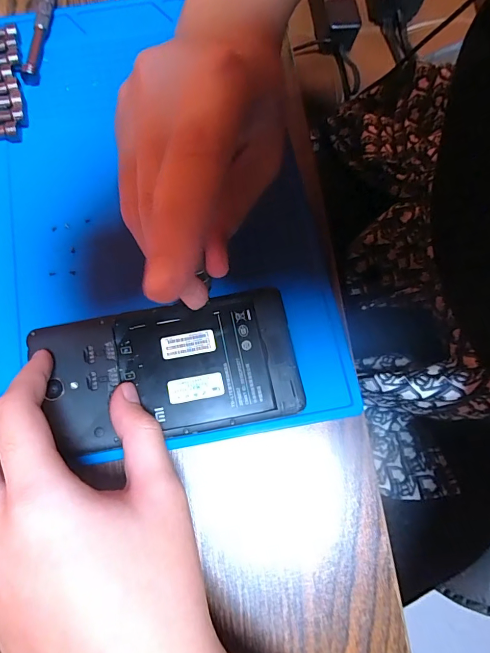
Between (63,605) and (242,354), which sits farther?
(242,354)

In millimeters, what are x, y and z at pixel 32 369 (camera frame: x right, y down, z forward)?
(-106, 20, 178)

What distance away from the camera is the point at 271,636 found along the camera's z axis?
0.655ft

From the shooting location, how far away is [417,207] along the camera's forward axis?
40.4 cm

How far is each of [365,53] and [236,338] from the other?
736mm

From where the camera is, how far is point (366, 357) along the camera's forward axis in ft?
1.374

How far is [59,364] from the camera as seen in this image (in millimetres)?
203

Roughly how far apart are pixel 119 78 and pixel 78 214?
114 millimetres

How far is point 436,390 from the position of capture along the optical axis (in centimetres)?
33.9

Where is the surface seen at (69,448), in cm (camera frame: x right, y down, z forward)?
(-9.6, 6.4, 19.8)

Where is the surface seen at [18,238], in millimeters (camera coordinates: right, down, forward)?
(-144, -57, 225)

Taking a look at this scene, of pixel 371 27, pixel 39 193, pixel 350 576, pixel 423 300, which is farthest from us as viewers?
pixel 371 27

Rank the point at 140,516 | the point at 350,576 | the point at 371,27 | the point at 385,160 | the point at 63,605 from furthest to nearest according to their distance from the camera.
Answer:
the point at 371,27 → the point at 385,160 → the point at 350,576 → the point at 140,516 → the point at 63,605

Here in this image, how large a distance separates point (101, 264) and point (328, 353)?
148 millimetres

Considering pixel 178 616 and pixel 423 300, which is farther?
pixel 423 300

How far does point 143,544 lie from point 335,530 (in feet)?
0.370

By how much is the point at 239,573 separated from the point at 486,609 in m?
0.399

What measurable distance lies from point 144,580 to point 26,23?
1.207ft

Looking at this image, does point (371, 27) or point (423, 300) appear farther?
point (371, 27)

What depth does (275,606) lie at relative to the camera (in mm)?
203

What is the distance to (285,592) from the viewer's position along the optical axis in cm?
20.6

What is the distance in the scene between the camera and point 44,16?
0.840 feet

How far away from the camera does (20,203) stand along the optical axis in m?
0.231
